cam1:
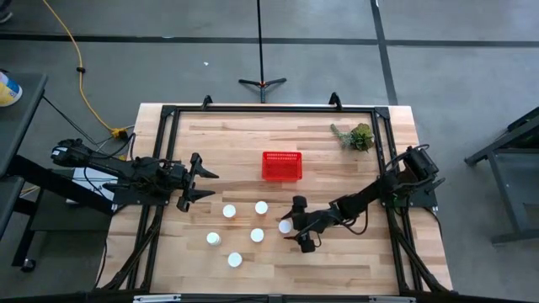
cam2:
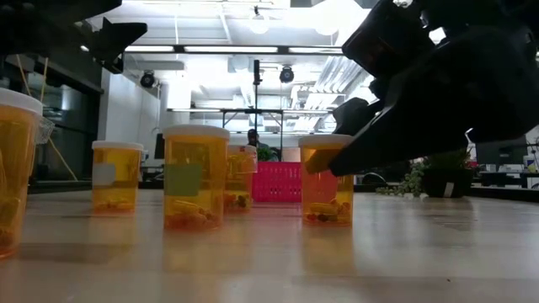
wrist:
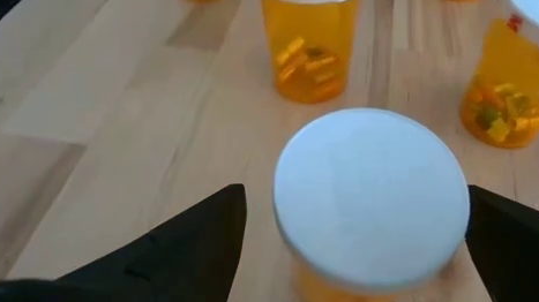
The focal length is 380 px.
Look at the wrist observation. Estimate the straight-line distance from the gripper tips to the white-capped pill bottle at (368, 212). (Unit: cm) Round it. 3
